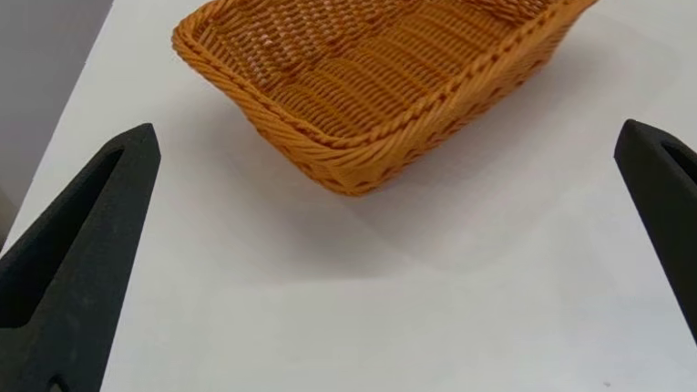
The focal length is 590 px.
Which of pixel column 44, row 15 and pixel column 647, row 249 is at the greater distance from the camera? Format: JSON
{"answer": "pixel column 44, row 15"}
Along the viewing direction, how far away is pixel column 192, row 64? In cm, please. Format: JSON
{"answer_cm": 37.7}
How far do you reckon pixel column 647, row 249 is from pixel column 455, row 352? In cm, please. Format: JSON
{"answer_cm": 13.9}
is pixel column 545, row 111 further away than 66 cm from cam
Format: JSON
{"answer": false}
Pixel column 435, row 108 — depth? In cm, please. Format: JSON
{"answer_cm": 34.2}
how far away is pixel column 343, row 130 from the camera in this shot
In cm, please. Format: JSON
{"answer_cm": 43.8}
